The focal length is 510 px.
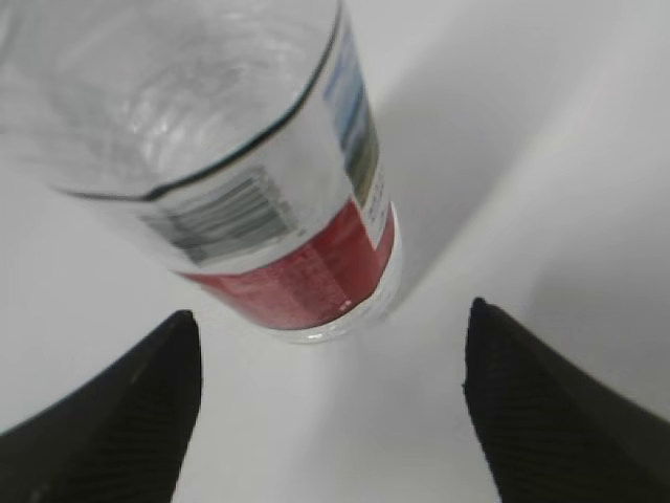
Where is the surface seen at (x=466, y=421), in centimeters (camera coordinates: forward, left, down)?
(16.8, -4.2, 6.2)

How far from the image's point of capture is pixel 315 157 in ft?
0.295

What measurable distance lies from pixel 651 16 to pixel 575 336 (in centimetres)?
14.4

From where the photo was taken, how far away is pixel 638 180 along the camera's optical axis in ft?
0.623

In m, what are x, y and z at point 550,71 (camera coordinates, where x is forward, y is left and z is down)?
(0.217, -0.089, -0.067)

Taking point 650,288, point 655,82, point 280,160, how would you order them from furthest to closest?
point 655,82 > point 650,288 > point 280,160

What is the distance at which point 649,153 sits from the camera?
0.634 feet

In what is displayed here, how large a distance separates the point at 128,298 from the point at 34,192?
0.272 ft

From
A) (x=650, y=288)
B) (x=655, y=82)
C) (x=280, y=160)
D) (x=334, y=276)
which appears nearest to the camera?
(x=280, y=160)

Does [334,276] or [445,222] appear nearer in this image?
[334,276]

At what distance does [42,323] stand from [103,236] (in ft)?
0.140

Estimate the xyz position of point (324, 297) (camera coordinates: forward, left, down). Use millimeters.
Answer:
(135, 4, 17)

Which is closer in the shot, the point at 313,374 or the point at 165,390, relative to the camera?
the point at 165,390

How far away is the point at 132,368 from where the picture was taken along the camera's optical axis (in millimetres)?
91

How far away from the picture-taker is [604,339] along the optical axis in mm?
170

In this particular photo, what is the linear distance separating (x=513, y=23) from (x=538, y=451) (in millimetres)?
198

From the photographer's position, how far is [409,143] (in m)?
0.217

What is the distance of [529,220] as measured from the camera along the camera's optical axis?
192 millimetres

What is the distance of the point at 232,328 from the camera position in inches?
7.78

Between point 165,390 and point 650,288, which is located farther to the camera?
point 650,288

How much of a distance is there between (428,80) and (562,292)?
0.353 feet

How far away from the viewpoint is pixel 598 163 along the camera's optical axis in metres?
0.196

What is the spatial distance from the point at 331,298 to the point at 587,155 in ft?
0.406
